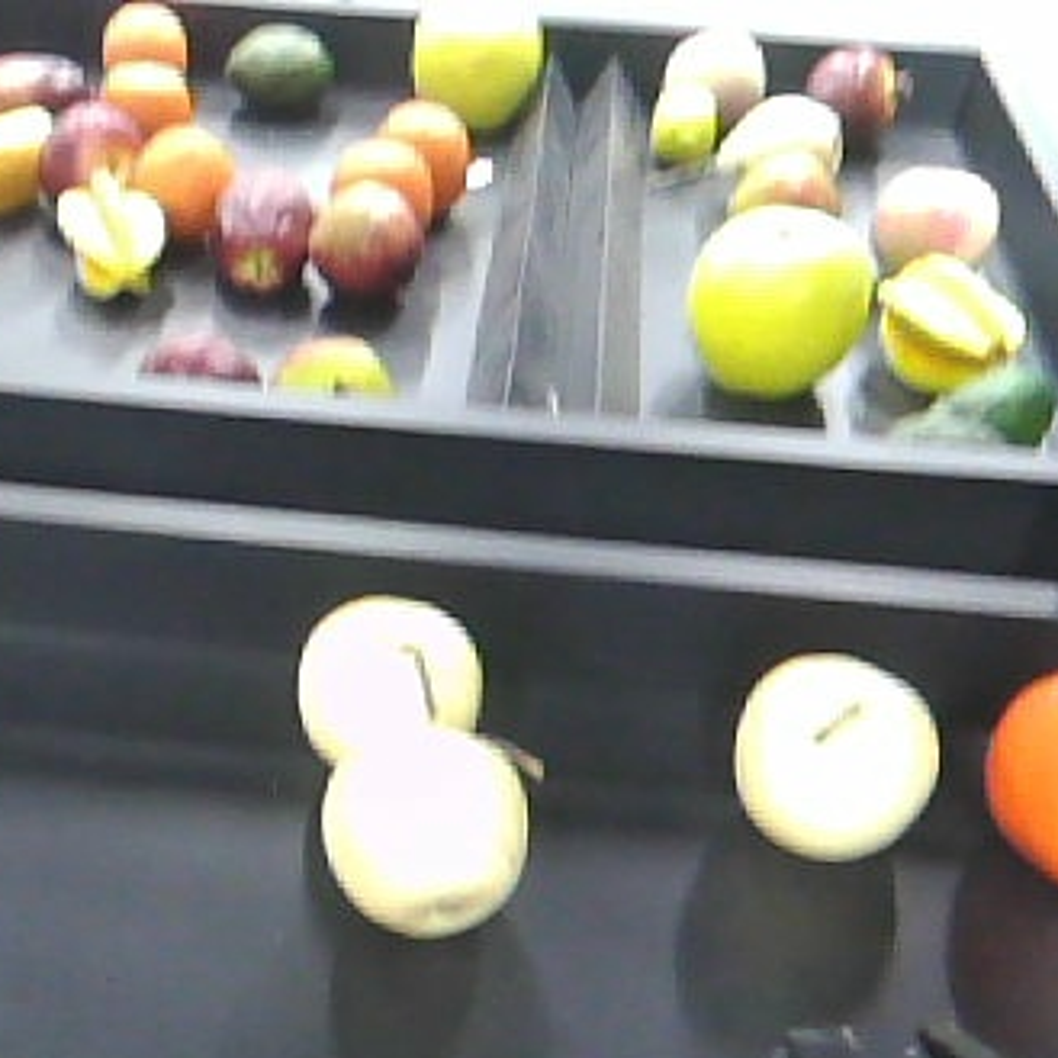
Width of the large bumpy green fruit located at <783, 281> greater than 80 mm? Yes or no? yes
Tell me how far into the scene the large bumpy green fruit located at <783, 281> sits, measured from the camera. 933 mm
